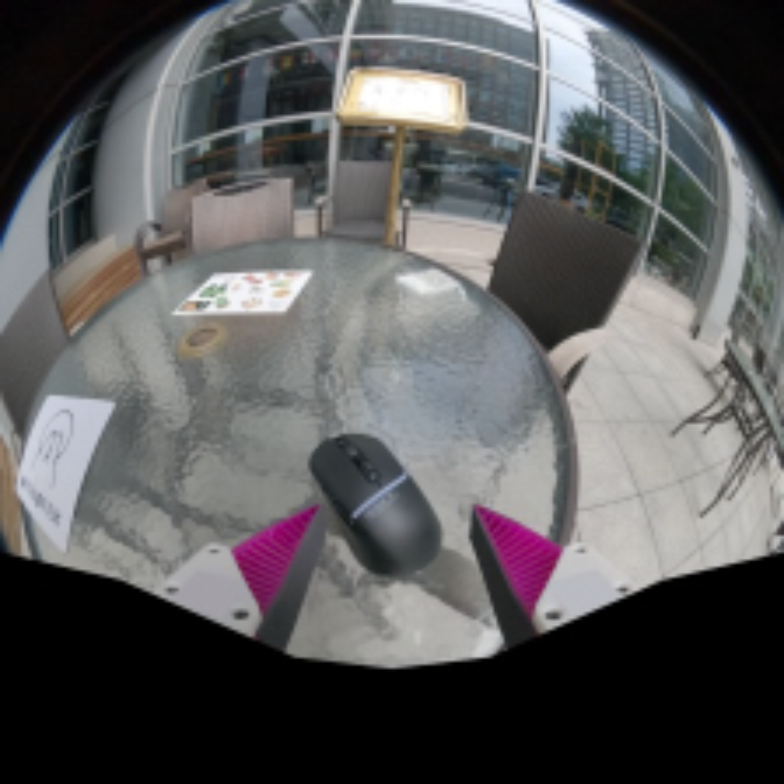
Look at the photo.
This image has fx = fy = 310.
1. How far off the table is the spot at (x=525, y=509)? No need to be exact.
Approximately 0 cm.
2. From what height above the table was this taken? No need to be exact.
Approximately 21 cm.
